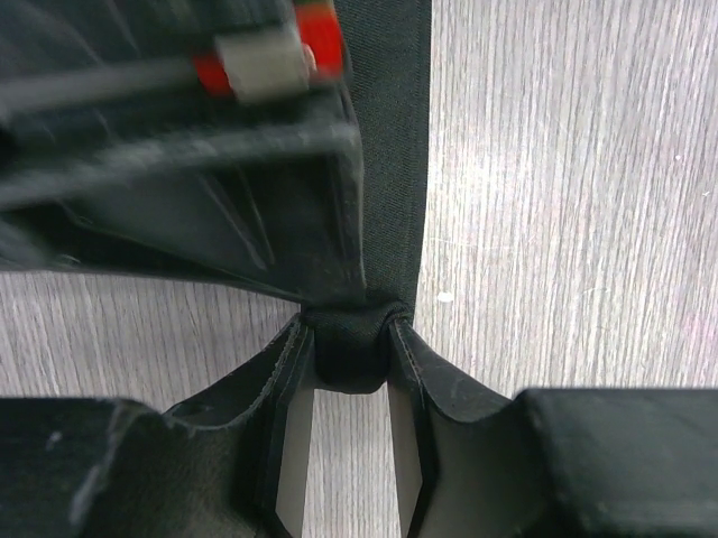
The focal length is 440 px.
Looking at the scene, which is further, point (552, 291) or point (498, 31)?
point (552, 291)

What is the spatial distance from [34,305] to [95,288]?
0.022m

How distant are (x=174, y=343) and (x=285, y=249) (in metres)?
0.084

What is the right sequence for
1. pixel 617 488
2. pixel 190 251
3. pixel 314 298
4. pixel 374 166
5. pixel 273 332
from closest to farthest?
pixel 617 488
pixel 190 251
pixel 314 298
pixel 374 166
pixel 273 332

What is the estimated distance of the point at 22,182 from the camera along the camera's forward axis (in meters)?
0.059

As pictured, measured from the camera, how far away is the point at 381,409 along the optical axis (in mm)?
171

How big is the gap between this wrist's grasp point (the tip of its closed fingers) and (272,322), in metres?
0.030

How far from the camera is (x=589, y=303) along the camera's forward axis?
16.7 centimetres

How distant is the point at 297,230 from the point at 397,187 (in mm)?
55

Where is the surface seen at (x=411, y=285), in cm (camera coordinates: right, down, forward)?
(1.7, 0.5, 14.8)

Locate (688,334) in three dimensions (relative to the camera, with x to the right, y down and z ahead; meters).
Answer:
(0.132, 0.025, 0.175)

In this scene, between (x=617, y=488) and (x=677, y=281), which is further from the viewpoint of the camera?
(x=677, y=281)

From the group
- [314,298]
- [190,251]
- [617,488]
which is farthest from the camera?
[314,298]

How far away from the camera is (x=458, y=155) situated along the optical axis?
0.150m

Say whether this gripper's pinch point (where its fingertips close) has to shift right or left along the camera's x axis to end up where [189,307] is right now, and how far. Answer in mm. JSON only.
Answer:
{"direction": "left", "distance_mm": 57}

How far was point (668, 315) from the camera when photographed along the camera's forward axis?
0.563ft

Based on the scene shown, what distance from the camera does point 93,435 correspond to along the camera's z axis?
3.2 centimetres

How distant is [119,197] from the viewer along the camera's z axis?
0.262ft

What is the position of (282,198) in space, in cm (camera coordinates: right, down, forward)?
(-1.5, -1.4, 8.6)

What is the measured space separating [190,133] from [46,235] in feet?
0.125

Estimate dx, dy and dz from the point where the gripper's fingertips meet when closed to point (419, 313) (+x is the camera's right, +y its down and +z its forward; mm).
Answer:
(25, -3, 13)

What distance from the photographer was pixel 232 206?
0.086 m

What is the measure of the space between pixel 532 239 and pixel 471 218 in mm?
24

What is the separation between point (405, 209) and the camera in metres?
0.141

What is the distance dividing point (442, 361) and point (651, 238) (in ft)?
0.375

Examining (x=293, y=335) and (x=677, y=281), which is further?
(x=677, y=281)

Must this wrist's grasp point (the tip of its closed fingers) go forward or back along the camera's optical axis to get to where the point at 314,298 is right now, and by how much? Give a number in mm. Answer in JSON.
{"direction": "back", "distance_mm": 33}
